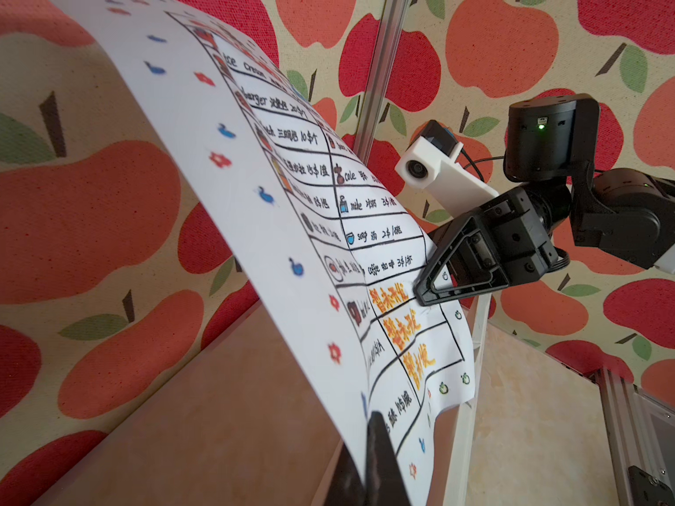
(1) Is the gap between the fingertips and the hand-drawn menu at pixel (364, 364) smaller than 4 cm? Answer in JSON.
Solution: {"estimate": true}
